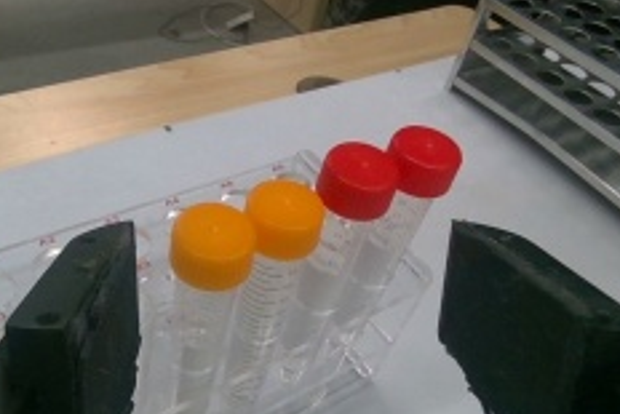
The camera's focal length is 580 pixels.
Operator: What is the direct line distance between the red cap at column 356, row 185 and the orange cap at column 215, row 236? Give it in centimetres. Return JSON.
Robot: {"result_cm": 4}
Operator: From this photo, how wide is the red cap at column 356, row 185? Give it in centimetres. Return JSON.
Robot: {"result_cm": 2}
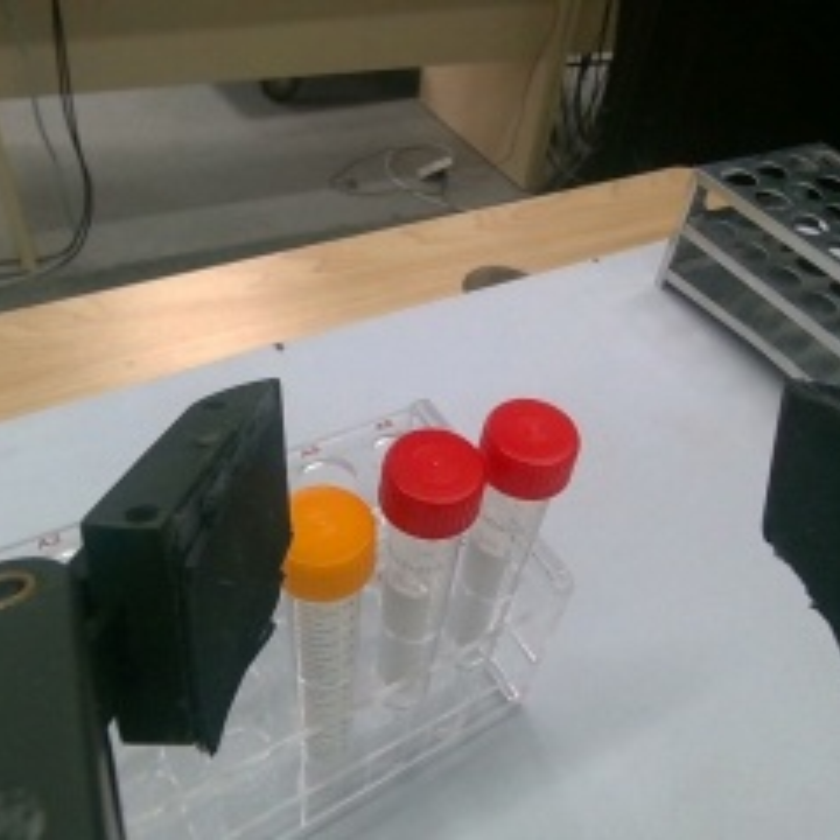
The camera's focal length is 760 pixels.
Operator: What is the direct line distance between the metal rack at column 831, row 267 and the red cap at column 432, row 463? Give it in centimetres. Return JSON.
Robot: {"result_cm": 27}
